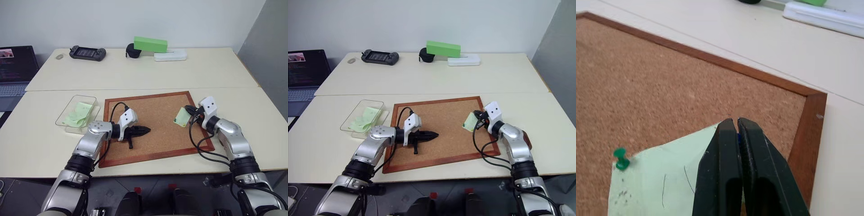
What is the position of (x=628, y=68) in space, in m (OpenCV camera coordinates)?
(-0.097, -0.043, 0.191)

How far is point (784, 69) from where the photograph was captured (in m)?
0.239

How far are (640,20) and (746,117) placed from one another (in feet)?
1.002

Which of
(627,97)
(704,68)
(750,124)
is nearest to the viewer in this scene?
(750,124)

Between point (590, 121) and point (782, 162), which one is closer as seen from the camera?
point (782, 162)

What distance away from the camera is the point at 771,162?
65mm

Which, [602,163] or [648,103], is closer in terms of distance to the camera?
[602,163]

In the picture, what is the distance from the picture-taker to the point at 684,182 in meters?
0.107

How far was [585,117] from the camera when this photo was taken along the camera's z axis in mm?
136

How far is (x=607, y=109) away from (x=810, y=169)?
16.3 cm

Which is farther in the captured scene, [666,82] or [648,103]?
[666,82]

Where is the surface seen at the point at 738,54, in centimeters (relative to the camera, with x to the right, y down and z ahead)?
(3.0, -7.9, 26.0)

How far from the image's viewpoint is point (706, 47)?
0.270 m

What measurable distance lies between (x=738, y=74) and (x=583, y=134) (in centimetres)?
15.3

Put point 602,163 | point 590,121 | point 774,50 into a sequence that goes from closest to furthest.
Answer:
1. point 602,163
2. point 590,121
3. point 774,50

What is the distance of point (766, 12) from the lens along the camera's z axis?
1.430ft

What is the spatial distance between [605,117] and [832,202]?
17.4 cm

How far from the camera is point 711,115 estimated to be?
0.494ft

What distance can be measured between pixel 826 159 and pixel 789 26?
0.319m

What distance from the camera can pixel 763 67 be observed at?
0.239 m

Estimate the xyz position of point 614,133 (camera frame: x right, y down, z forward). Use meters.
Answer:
(-0.075, 0.018, 0.129)

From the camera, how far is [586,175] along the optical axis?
0.105 meters

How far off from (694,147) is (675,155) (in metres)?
0.014
